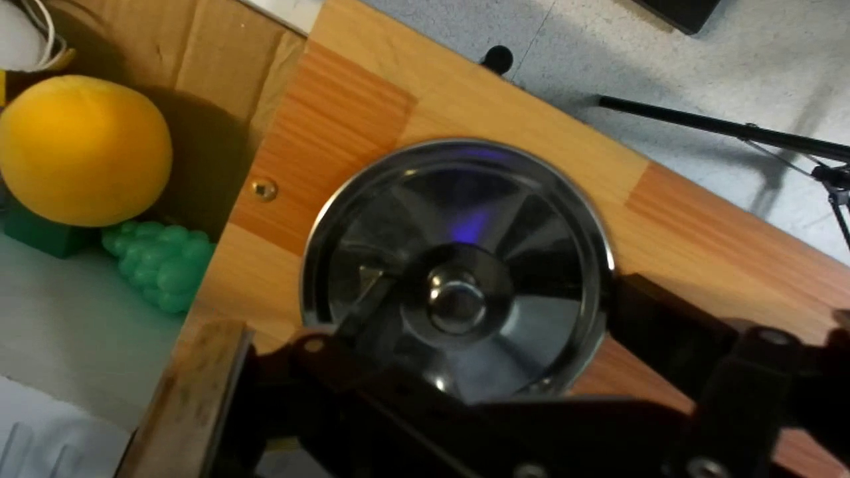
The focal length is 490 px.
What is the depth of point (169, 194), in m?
0.258
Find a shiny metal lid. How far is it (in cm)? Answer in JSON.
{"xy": [458, 272], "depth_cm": 15.0}
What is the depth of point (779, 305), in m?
0.167
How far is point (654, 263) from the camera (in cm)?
16.4
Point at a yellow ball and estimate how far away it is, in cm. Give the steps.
Pixel: (87, 149)
Opposite edges: (86, 76), (86, 227)
Apparent size = 227 - 76 = 151 px
True size: about 6.6 cm
Distance from the camera = focal length * true size / apparent size = 490 * 6.6 / 151 = 21.4 cm
